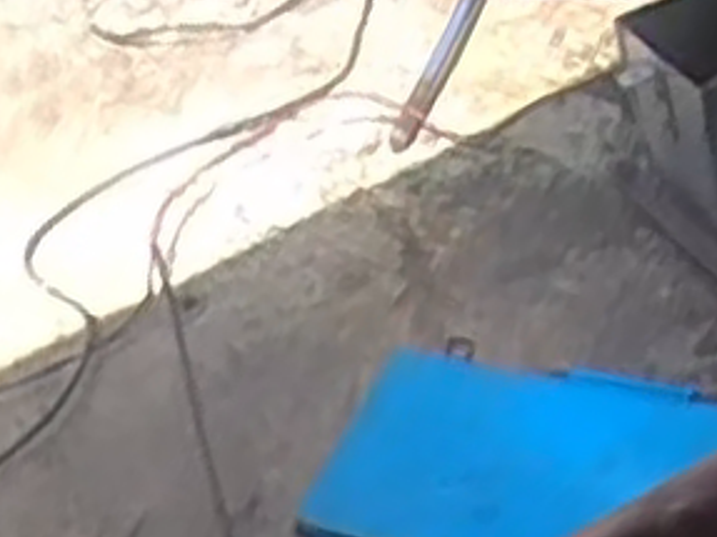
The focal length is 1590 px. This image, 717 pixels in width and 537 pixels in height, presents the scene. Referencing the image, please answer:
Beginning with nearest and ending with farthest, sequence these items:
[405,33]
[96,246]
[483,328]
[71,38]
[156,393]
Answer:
[483,328], [156,393], [96,246], [405,33], [71,38]

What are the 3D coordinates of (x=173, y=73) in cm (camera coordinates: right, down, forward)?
(-17.5, -18.5, 158.9)

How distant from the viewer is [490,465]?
3.063ft

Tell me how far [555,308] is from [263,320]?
23.3 centimetres

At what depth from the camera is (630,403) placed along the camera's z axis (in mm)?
943

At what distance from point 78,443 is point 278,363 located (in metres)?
0.161

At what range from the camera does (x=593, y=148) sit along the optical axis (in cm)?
125.6

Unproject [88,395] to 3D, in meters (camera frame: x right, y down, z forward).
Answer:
(-0.200, 0.096, 1.220)

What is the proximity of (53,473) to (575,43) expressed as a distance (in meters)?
0.582

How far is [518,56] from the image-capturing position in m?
1.403

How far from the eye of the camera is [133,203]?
4.667 ft

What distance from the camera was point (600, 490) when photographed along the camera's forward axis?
89.6 cm

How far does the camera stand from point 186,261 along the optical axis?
1321 mm

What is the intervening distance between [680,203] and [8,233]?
0.632 m

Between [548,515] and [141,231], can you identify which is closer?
[548,515]

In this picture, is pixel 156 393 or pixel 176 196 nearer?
pixel 156 393

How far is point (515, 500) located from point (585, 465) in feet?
0.150

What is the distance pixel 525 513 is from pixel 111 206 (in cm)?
63.4

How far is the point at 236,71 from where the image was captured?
62.23 inches

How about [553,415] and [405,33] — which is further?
[405,33]

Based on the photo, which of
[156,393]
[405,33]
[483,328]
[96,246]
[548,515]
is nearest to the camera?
[548,515]

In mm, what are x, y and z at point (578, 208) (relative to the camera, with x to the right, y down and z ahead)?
(164, -45, 1184)

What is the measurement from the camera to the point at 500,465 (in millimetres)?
931
